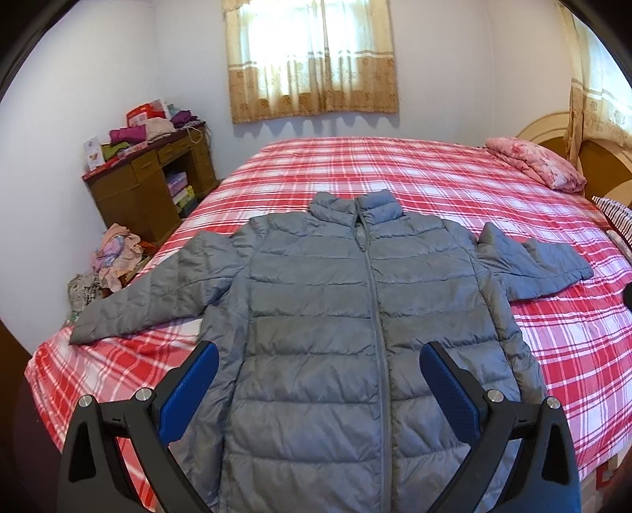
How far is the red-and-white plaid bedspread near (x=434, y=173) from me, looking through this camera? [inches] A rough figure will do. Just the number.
29
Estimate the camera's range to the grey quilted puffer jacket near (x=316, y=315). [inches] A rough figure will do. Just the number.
12
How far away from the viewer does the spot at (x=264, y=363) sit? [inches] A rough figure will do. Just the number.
10
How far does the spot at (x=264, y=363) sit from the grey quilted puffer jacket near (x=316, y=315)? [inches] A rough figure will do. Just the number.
4
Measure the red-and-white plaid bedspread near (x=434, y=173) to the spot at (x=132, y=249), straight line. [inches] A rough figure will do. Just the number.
70
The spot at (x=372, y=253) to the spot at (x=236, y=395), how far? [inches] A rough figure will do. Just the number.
12
